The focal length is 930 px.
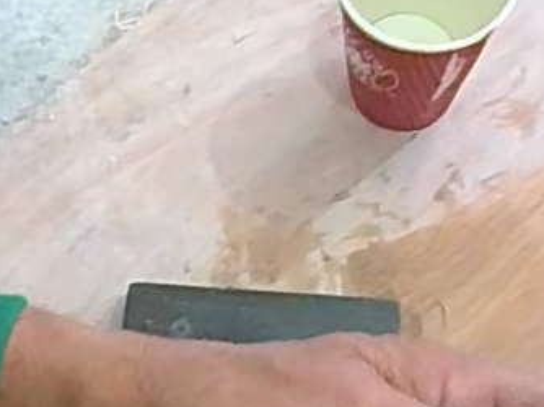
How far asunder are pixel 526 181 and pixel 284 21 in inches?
7.15

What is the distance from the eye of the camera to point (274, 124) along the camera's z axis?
56.7 centimetres

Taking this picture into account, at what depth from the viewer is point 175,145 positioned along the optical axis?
0.56 metres

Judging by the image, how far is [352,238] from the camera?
539 mm

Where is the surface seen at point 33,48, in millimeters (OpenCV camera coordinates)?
(-155, -101, 610)

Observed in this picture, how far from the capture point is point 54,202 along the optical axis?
55.2 centimetres

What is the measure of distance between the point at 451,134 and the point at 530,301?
0.362 ft

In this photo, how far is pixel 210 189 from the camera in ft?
1.82

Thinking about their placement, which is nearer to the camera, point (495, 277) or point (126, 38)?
point (495, 277)

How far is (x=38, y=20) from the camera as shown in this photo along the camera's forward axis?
0.61 meters

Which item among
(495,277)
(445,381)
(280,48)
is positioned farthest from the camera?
(280,48)

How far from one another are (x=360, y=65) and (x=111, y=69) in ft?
0.56

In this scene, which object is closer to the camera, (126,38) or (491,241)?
(491,241)

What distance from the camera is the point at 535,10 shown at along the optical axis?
1.930 feet

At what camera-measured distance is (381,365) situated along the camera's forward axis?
0.29 metres

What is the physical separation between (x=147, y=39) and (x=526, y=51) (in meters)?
0.24

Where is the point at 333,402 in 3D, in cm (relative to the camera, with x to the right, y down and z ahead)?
(1.7, 5.7, 26.6)

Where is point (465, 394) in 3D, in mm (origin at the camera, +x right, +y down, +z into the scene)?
(60, 59, 288)

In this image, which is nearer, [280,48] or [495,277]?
[495,277]

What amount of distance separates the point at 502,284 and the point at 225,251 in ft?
0.52

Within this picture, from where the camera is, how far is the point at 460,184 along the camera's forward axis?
0.55m

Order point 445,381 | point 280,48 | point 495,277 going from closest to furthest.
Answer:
point 445,381
point 495,277
point 280,48

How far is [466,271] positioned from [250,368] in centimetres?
27.6
